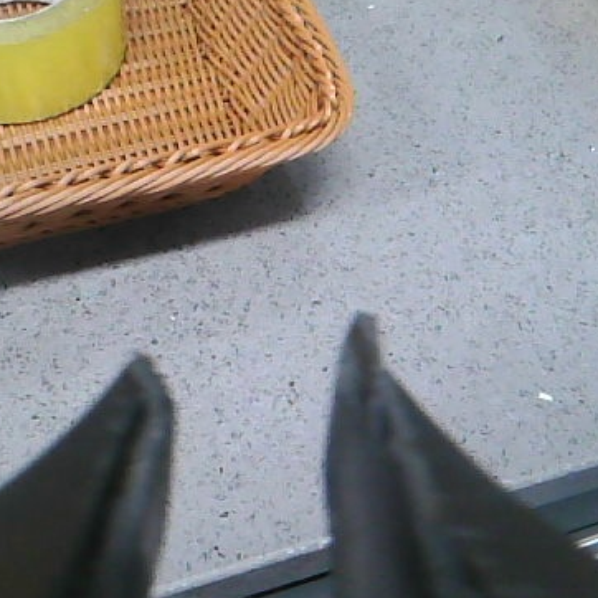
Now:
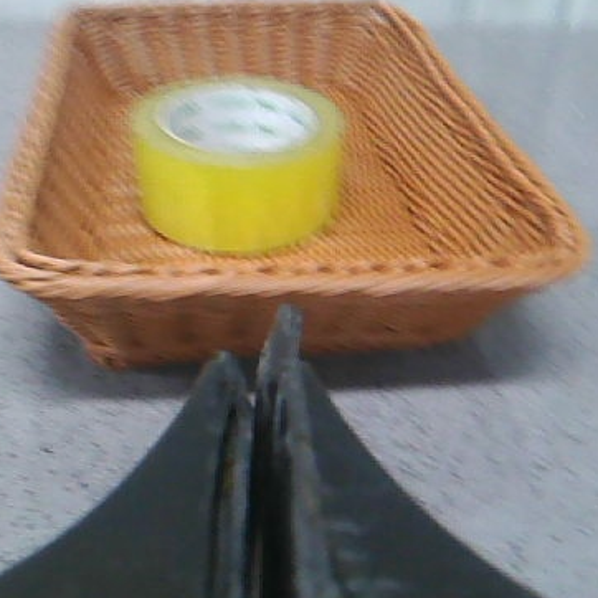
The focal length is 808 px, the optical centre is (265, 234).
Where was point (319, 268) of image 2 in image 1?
[98, 173]
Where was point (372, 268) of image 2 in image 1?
[149, 164]
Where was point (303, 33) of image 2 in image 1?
out of view
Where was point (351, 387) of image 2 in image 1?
[150, 252]
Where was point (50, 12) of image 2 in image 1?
out of view
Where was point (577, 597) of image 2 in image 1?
hidden
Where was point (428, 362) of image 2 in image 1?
[220, 211]
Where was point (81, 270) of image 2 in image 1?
out of view
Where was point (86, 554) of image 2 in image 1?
on the gripper
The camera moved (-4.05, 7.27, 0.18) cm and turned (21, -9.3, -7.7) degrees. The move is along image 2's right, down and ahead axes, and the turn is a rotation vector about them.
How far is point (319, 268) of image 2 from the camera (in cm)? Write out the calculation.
Match in image 1: (98, 173)
Lens distortion: small
With the camera's turn undone = (98, 173) rotated by (-21, 9.3, 7.7) degrees = (218, 460)
Shift in y = 460 - 268 = 192 px
Pixels from centre = 460 - 234 = 226 px
Depth = (focal length * move down - pixels from centre * move ahead) / shift = (808 * 7.27 - 226 * 0.18) / 192 = (5874.16 - 40.68) / 192 = 5833.48 / 192 = 30.4 cm
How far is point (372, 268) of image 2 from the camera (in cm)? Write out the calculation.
Match in image 1: (149, 164)
Lens distortion: small
With the camera's turn undone = (149, 164) rotated by (-21, 9.3, 7.7) degrees = (271, 459)
Shift in y = 459 - 268 = 191 px
Pixels from centre = 459 - 234 = 225 px
Depth = (focal length * move down - pixels from centre * move ahead) / shift = (808 * 7.27 - 225 * 0.18) / 191 = (5874.16 - 40.5) / 191 = 5833.66 / 191 = 30.5 cm
